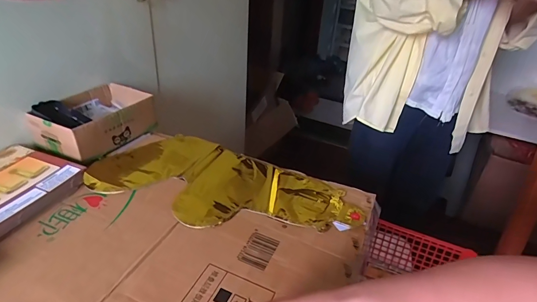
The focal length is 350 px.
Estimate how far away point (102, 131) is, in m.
0.620
